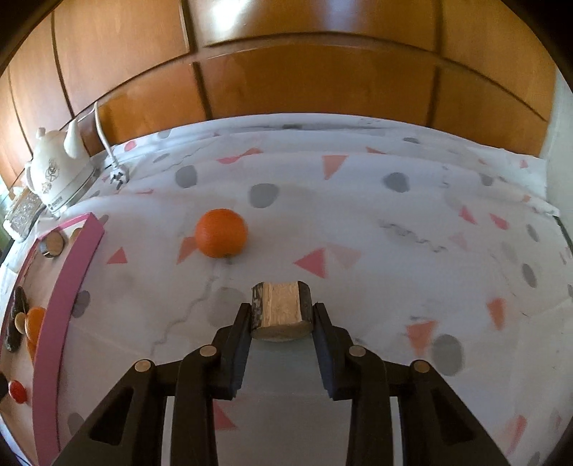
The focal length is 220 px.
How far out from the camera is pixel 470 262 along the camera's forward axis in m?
0.14

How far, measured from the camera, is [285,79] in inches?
10.44

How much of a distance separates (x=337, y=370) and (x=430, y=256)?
136mm

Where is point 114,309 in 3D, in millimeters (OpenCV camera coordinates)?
(-139, 50, 138)

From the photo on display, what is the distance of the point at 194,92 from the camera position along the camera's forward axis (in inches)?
11.18

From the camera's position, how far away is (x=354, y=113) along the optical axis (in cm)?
29.4

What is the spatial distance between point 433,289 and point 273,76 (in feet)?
1.14

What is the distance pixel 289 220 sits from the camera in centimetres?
18.6

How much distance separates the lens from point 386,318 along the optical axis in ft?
0.41

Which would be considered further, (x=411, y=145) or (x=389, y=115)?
(x=389, y=115)

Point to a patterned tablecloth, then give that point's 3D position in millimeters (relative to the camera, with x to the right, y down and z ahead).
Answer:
[394, 233], at (95, -13, 169)

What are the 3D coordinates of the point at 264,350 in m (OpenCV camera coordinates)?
(-0.010, 0.061, 0.122)

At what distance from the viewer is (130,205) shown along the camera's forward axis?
0.724ft

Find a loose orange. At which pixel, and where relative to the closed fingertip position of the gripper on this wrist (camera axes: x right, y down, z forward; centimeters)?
[221,233], offset (-4.3, -4.7, 1.8)

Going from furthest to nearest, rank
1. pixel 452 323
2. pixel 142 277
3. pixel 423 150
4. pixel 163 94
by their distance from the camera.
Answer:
pixel 163 94, pixel 423 150, pixel 142 277, pixel 452 323

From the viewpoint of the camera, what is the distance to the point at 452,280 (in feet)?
0.44

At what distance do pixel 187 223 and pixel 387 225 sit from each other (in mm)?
183

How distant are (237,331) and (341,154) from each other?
7.41 inches

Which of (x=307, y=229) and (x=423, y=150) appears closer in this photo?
(x=307, y=229)
